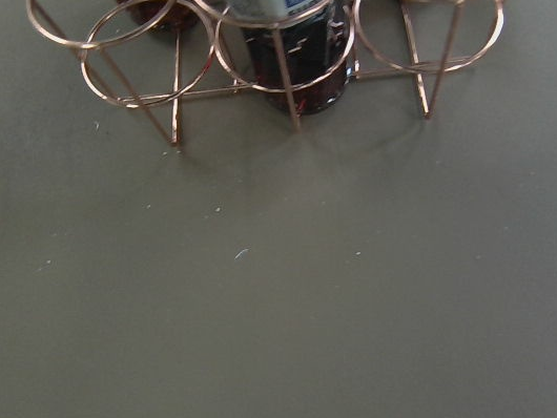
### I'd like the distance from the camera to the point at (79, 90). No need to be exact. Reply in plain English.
Relative to the camera, the point at (79, 90) sits at a depth of 380mm.

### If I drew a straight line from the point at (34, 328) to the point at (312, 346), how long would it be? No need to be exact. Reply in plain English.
The point at (34, 328) and the point at (312, 346) are 182mm apart.

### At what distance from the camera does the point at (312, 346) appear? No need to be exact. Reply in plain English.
The point at (312, 346) is at a depth of 295mm.

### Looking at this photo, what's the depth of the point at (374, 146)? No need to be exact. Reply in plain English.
The point at (374, 146) is at a depth of 332mm.

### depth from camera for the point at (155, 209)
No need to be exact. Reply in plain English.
Seen from the camera, the point at (155, 209) lies at a depth of 338mm.

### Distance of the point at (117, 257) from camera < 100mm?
No.

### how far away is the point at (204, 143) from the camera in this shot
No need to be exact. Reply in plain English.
From the lens, the point at (204, 143) is about 350mm away.

